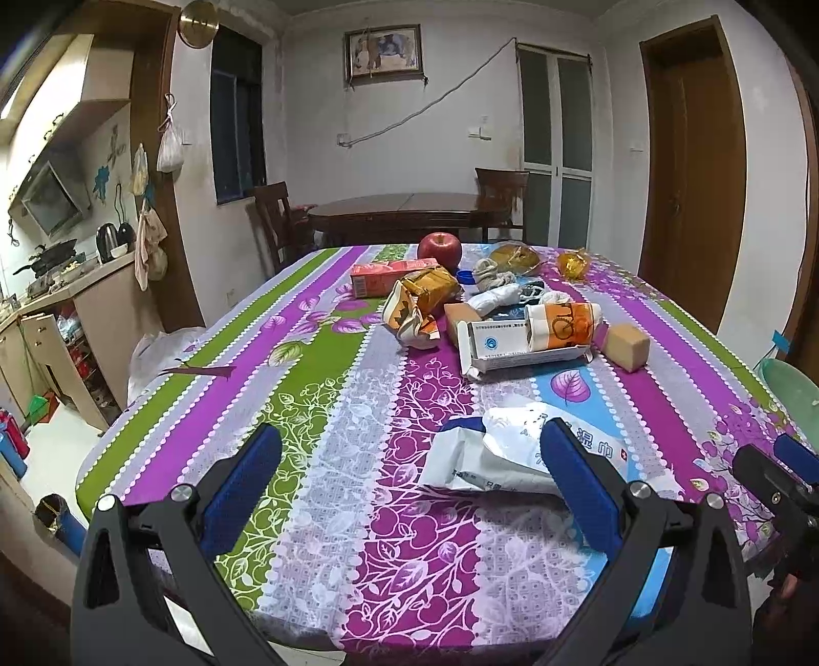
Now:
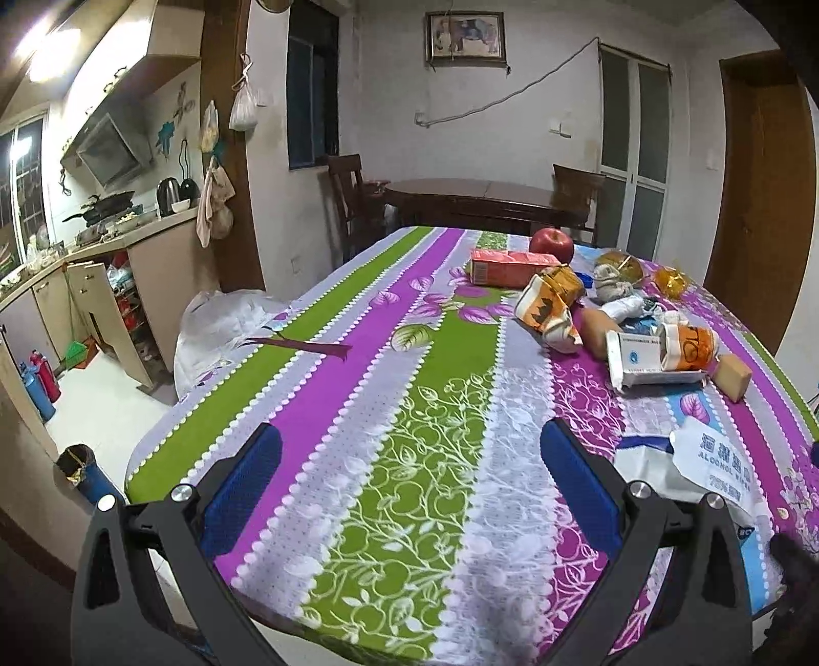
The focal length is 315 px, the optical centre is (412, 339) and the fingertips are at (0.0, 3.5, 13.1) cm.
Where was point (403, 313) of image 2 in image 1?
[285, 333]
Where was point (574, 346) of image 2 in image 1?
[431, 341]
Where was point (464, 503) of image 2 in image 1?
[296, 485]
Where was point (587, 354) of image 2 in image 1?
[449, 347]
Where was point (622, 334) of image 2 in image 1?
[475, 323]
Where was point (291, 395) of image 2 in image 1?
[187, 411]
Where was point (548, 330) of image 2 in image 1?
[401, 330]
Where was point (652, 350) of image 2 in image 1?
[516, 333]
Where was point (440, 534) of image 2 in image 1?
[273, 509]
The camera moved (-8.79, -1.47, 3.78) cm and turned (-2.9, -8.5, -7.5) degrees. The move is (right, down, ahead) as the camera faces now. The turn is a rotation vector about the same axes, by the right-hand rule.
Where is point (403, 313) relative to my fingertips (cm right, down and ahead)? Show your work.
Same point in image 1: (285, 333)
Lens distortion: too large to triangulate
Estimated depth ≈ 34.6 cm
Right of the camera = (x - centre x) × depth / focal length = (403 - 412) × 34.6 / 315 = -1.0 cm
Down from the camera = (y - centre y) × depth / focal length = (313 - 339) × 34.6 / 315 = -2.9 cm
Offset = (right, down, depth) - fingertips = (-1.0, -2.9, 34.6) - (0.0, 3.5, 13.1) = (-1.0, -6.4, 21.5) cm
Between the fingers? no
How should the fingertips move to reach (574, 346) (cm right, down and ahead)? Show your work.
Same point in image 1: (431, 341)
Lens distortion: too large to triangulate
Estimated depth ≈ 27.0 cm
Right of the camera ≈ 15.3 cm
Down from the camera ≈ 0.7 cm
Offset = (right, down, depth) - fingertips = (15.3, 0.7, 27.0) - (0.0, 3.5, 13.1) = (15.3, -2.8, 13.9) cm
Between the fingers? no
